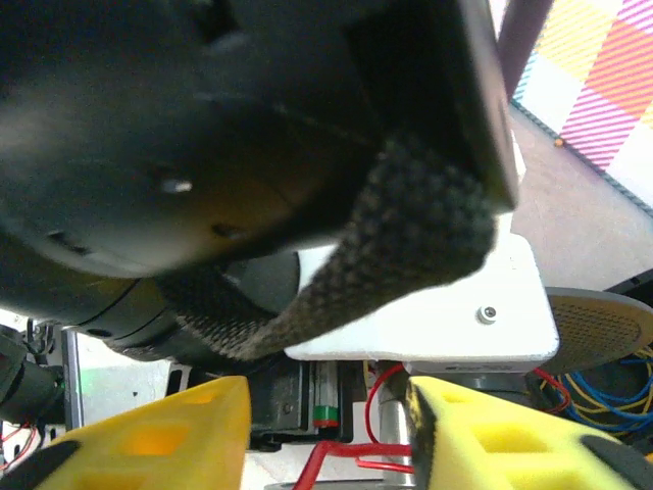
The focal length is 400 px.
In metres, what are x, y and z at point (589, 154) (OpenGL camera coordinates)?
(0.381, 0.131, -0.566)

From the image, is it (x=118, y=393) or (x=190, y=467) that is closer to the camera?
(x=190, y=467)

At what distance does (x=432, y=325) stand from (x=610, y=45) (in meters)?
0.554

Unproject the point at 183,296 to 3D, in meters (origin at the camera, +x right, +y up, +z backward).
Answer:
(-0.033, -0.012, -0.096)

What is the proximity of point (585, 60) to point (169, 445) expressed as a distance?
25.22 inches

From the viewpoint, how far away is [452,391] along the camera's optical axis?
81mm

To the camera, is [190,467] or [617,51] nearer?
[190,467]

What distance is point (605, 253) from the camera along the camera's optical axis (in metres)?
0.476

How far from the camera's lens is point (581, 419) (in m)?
0.366

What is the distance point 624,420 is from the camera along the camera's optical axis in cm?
35.0

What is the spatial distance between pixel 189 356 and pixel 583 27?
2.015ft

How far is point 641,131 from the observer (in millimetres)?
485

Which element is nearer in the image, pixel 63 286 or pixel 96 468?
pixel 96 468

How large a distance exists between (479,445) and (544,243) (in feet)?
1.645

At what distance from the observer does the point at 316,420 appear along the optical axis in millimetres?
121

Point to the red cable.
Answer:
(353, 450)

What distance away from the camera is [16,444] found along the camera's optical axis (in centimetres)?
44.4

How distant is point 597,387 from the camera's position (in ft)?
1.274
